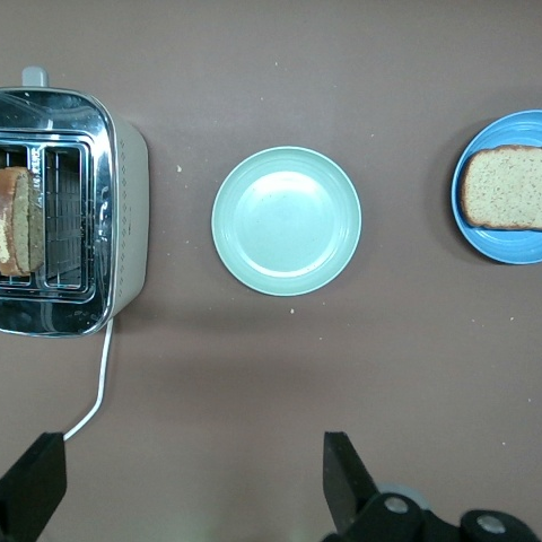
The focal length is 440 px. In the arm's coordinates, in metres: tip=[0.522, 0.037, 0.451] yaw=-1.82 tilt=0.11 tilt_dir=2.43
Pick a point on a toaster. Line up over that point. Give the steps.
Toaster: pixel (82, 155)
Where the gripper would land: (231, 262)
Offset right in the image ≈ -0.137 m
Offset up in the image ≈ 0.131 m
Image right, in the arm's axes = (cos(yaw), sin(yaw)) = (cos(-1.82), sin(-1.82)) = (-0.247, -0.969)
Image up, in the arm's axes = (-sin(yaw), cos(yaw)) = (0.969, -0.247)
Move = offset right * image right + offset up * image up = -0.137 * (-0.247, -0.969) + 0.131 * (0.969, -0.247) = (0.161, 0.100) m
Target = tip + move = (0.522, 0.037) + (0.161, 0.100) = (0.683, 0.137) m
Length of the move = sqrt(0.161^2 + 0.100^2) = 0.190 m
Lined up before the move (within 0.02 m)? 0.190 >= 0.02, so no
